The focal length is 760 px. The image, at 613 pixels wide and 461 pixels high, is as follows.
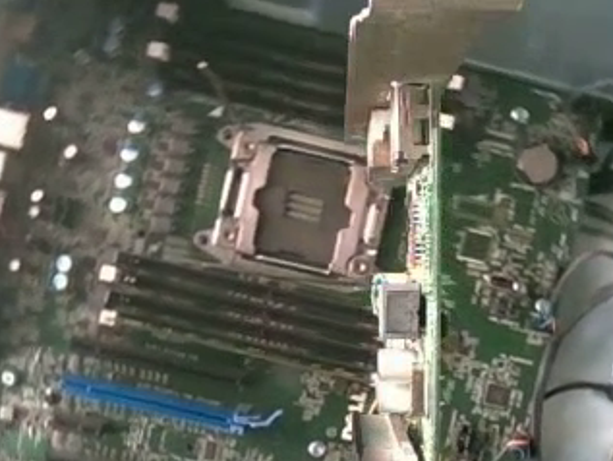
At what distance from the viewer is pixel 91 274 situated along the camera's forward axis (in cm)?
40.4

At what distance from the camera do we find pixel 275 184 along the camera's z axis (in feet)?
1.32

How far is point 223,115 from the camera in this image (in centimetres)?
41.0

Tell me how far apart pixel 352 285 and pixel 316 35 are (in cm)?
13.1

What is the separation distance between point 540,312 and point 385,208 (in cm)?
9.8

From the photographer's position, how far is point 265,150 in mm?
403

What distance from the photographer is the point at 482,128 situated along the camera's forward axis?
40.5 centimetres

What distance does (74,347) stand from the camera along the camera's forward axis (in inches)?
15.54

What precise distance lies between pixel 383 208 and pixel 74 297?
0.549 ft

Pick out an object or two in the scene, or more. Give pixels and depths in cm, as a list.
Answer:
- motherboard (188, 341): 39.6 cm

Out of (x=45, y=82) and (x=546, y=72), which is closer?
(x=546, y=72)

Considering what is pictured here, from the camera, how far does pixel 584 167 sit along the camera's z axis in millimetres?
400

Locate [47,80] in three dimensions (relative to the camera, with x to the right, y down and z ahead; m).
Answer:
(-0.133, -0.076, 0.415)

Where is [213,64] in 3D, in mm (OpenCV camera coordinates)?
(-47, -84, 410)

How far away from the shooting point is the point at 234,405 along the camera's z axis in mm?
391

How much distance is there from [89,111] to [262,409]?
0.585 ft
